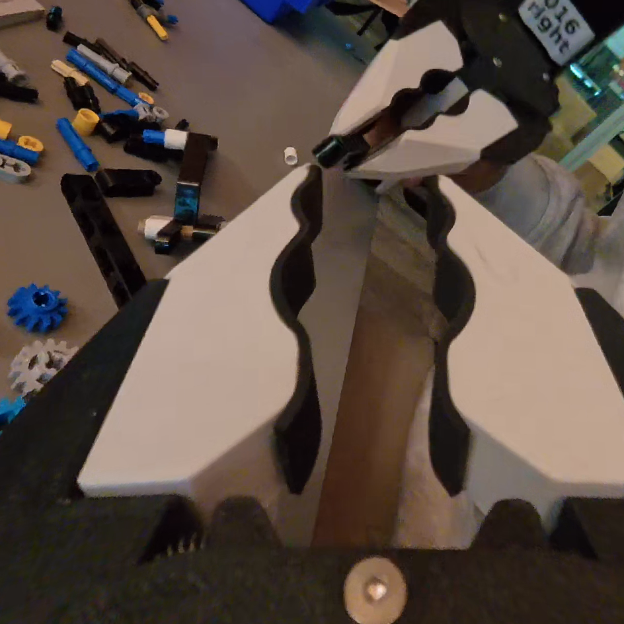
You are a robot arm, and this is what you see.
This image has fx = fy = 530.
The Euclidean distance from the surface at (387, 134) to the surface at (566, 337) measures 0.215 metres.
The surface at (387, 134) sits 0.271 metres from the camera.
The depth of the surface at (602, 19) is 0.223 metres.
Along the camera's viewing axis, the surface at (378, 483) is 0.204 metres out.
In this image, the depth of the surface at (210, 582) is roughly 0.057 metres.
Relative to the camera, the surface at (566, 337) sits at a depth of 0.080 metres.
